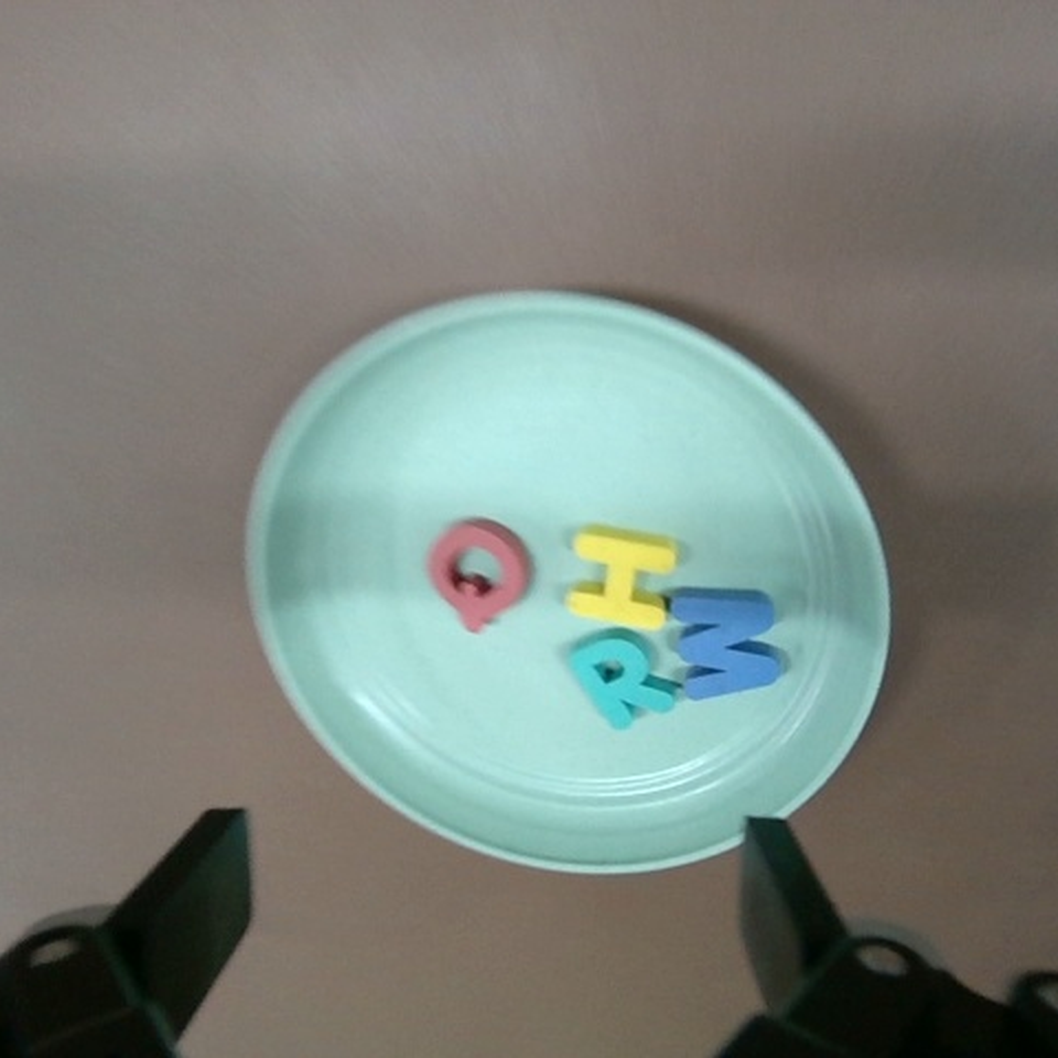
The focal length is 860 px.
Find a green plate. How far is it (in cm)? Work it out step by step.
Pixel: (541, 413)
Edges: (276, 436), (861, 728)
Apparent size = √((861 - 276)² + (728 - 436)²) = 654 px
Physical size ≈ 19.8 cm
Distance = focal length × physical size / apparent size = 860 × 19.8 / 654 = 26.0 cm
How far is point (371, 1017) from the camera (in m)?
0.405
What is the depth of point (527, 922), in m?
0.359
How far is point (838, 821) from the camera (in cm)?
30.7
